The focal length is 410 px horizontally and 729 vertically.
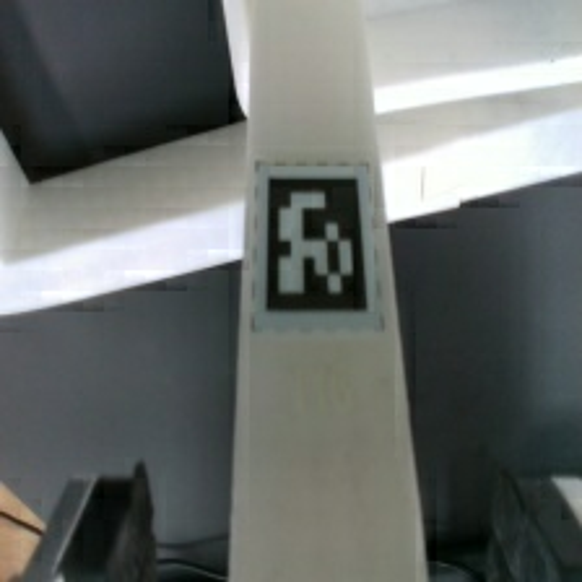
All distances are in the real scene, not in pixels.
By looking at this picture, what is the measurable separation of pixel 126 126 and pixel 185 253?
1.73 inches

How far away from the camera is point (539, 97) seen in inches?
6.16

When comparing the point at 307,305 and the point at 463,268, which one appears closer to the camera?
the point at 307,305

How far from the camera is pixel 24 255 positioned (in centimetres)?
18.8

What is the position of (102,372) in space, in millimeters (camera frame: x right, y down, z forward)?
(-133, 34, 285)

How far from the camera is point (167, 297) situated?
24.8cm

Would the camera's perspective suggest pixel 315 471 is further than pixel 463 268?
No

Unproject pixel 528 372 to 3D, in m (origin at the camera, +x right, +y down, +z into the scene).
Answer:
(0.165, 0.034, 0.291)

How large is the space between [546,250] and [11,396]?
1.169ft

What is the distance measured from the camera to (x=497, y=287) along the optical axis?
0.811ft

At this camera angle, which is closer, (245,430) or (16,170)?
(245,430)

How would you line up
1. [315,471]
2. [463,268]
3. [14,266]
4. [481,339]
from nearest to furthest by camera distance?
[315,471] < [14,266] < [463,268] < [481,339]

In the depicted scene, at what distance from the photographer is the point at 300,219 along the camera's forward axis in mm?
83

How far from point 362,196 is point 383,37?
0.095 meters

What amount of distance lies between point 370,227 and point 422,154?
0.092 meters

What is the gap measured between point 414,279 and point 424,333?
35 millimetres

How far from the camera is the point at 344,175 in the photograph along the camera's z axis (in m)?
0.088

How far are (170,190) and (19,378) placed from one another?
0.180 meters

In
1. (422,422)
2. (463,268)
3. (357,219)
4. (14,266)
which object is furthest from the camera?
(422,422)

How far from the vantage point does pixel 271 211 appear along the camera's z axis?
80 mm

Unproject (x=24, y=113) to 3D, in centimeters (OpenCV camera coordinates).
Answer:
(-12.4, -4.5, 18.8)

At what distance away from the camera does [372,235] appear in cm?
8.3

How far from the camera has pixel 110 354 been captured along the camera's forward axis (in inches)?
10.83
